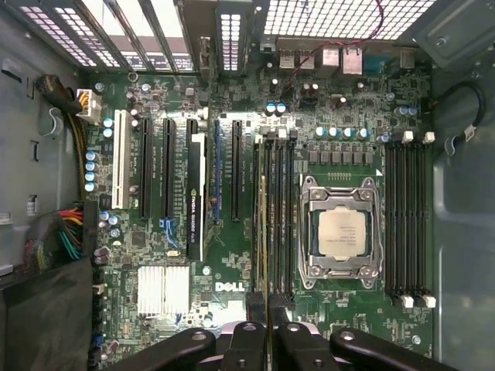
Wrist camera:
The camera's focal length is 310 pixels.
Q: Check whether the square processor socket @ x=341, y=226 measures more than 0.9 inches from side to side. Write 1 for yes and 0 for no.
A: 1
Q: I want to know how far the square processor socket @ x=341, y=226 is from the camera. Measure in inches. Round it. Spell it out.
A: eleven inches
